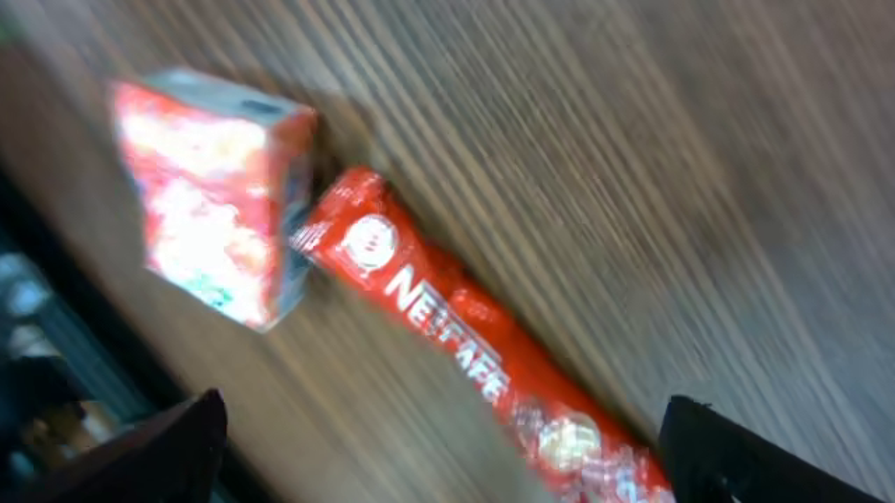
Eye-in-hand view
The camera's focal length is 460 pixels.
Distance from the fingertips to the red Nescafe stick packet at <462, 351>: 0.04 m.
